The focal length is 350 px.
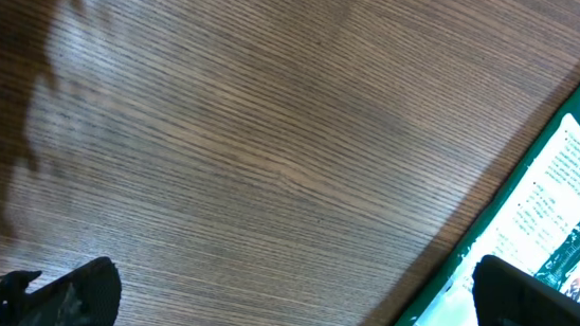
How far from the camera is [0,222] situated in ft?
0.516

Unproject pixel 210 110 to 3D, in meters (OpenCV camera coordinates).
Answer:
(-0.038, -0.025, 0.164)

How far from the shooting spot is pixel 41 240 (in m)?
0.162

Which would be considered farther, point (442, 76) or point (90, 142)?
point (442, 76)

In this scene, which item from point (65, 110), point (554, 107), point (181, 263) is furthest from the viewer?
point (554, 107)

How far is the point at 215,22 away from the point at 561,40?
19.2 cm

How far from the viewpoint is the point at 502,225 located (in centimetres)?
20.2

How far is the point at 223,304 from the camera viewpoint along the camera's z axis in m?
0.182

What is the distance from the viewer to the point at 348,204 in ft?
0.603

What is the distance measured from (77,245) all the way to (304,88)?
13.1 centimetres

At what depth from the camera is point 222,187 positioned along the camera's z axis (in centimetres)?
17.1

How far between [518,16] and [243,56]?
0.496ft

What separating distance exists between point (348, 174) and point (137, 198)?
0.346 ft

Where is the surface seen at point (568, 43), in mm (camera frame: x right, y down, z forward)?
(160, -68, 189)

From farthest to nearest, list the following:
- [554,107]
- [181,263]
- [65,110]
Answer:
1. [554,107]
2. [181,263]
3. [65,110]

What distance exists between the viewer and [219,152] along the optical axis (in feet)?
0.551

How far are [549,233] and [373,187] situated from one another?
123mm

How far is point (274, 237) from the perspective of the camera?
18.0 cm

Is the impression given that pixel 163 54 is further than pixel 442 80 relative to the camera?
No

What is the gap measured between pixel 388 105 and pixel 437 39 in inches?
1.70

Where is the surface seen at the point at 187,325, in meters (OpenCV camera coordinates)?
(-0.053, 0.084, 0.181)

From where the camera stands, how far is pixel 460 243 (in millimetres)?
199
